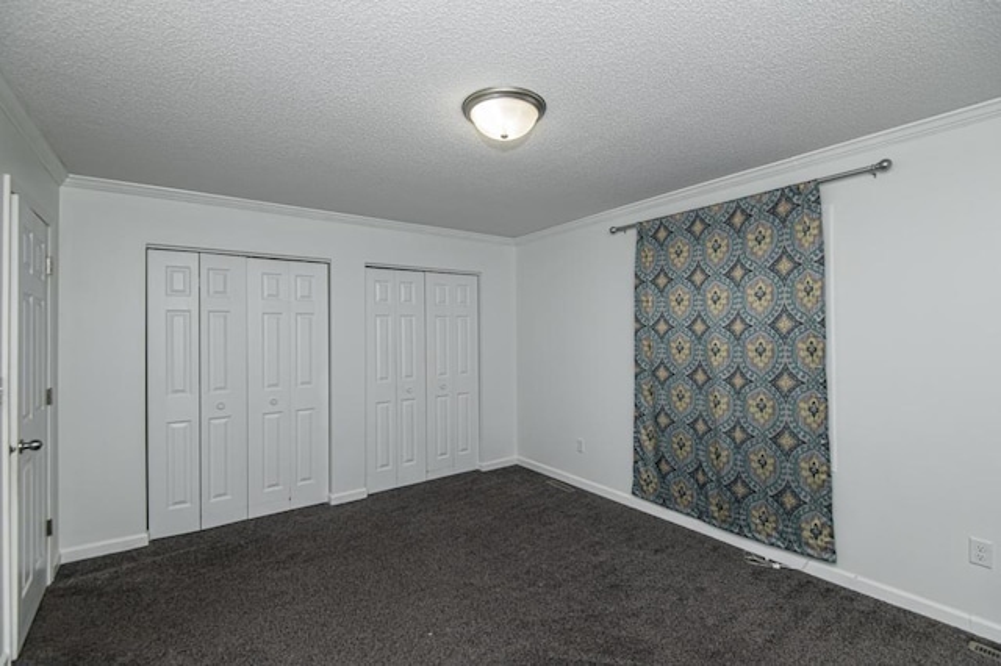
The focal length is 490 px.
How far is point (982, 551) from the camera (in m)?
2.223
